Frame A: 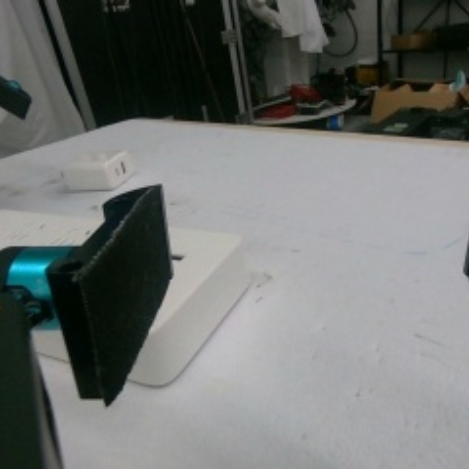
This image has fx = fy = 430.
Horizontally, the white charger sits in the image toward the left.
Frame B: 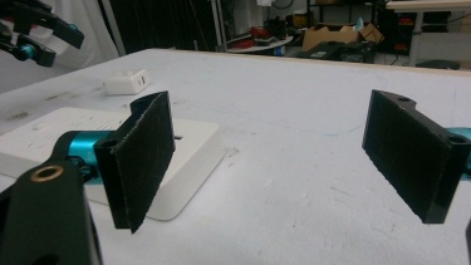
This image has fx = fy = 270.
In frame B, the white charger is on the left.
